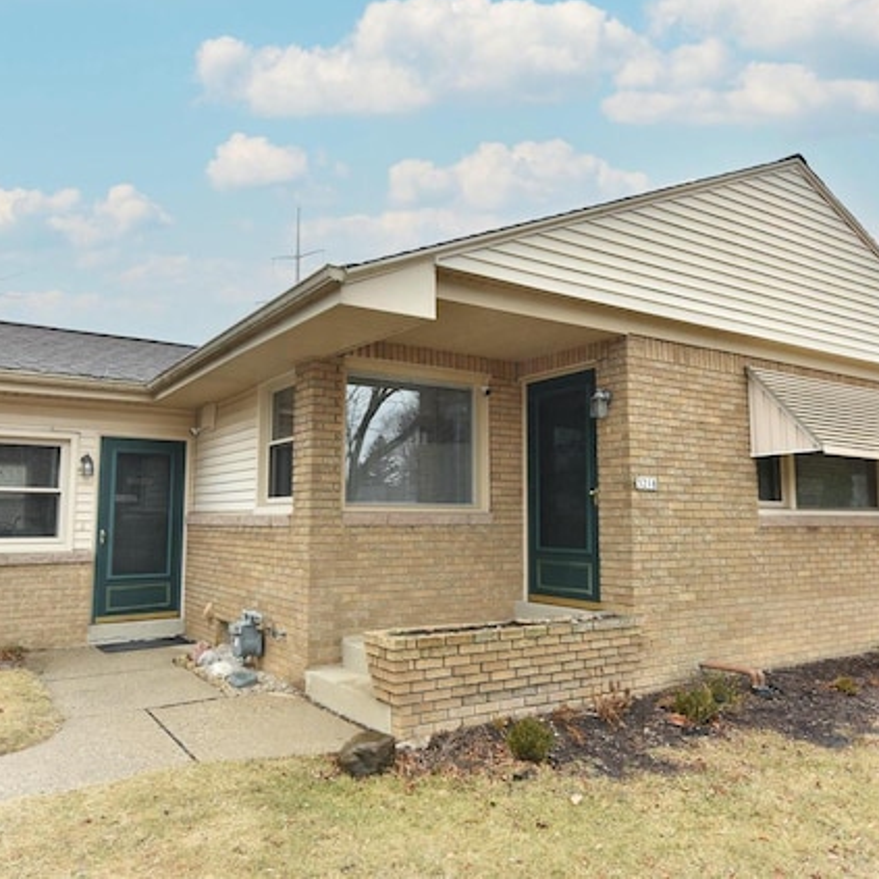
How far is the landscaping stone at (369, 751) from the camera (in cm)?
439.1
